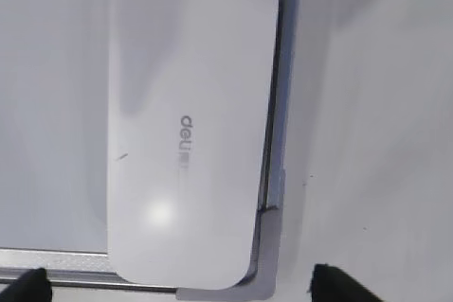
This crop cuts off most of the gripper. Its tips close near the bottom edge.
Are you pointing at the eraser at (190, 132) closely enough that the miss is under 2 inches?
Yes
Would a 1 inch advance of the TCP along its approach vector fall short of the eraser at (190, 132)?
Yes
